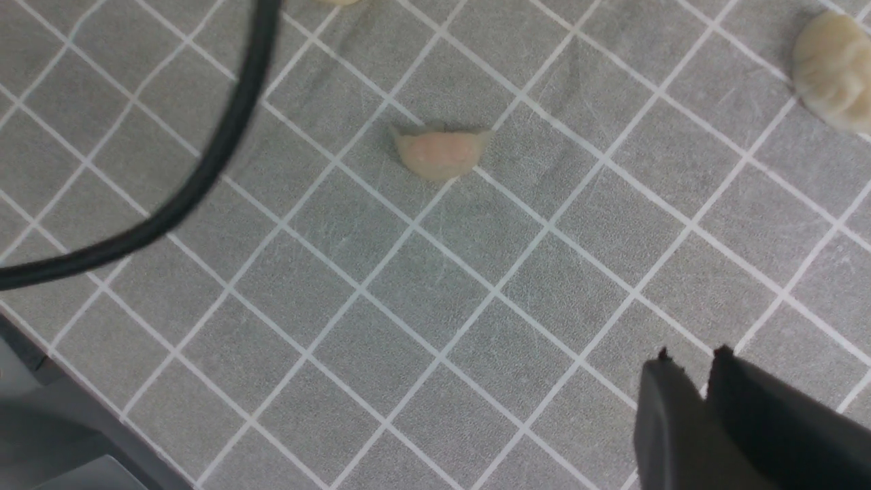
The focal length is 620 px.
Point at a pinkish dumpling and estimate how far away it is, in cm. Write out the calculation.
Pixel: (439, 154)
Opposite edges: (399, 152), (480, 156)
Size in pixels = √((480 − 399)² + (156 − 152)²) = 81 px
Real size ≈ 3.7 cm
Depth = focal length × real size ÷ size in pixels = 620 × 3.7 ÷ 81 = 28.3 cm
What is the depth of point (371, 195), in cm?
28.9
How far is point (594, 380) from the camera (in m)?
0.276
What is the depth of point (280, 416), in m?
0.284
